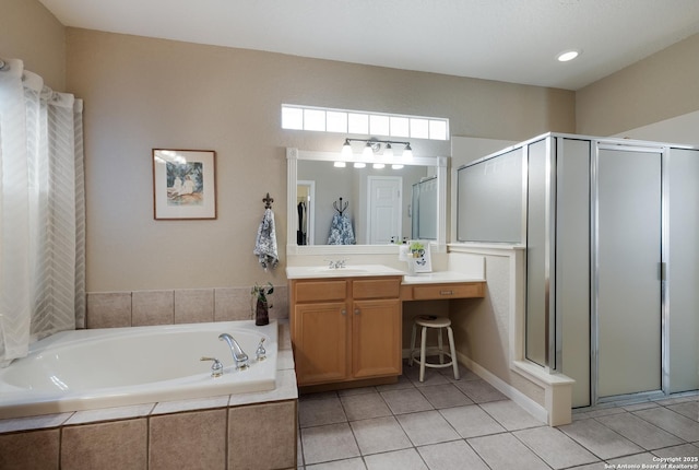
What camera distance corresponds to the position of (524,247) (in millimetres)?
2164

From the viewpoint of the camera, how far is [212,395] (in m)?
1.43

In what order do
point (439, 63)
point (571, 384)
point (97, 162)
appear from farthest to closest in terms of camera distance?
1. point (439, 63)
2. point (97, 162)
3. point (571, 384)

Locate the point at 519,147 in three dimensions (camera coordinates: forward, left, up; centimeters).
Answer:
(225, -124, 64)

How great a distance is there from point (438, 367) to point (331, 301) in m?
1.17

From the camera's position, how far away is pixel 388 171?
294cm

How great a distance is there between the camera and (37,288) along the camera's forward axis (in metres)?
2.05

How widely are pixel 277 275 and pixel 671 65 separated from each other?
368 cm

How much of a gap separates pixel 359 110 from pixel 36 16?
2317 millimetres

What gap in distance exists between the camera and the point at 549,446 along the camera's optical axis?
172 cm

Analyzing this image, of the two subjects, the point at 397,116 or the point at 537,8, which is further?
the point at 397,116

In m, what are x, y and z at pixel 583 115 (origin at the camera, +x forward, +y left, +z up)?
(3.28, -2.49, 1.27)

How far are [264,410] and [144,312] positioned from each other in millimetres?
1630

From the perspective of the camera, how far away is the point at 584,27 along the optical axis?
228 centimetres

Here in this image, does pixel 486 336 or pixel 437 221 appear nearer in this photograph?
pixel 486 336

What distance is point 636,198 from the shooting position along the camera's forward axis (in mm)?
2148

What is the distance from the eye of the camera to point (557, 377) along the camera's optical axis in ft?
6.36

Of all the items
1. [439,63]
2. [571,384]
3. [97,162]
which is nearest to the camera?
[571,384]

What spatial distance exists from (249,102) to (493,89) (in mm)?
2375

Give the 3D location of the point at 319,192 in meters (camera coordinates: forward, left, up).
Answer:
(2.76, 0.27, 0.38)

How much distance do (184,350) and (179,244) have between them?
83 cm

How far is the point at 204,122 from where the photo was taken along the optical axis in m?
2.53
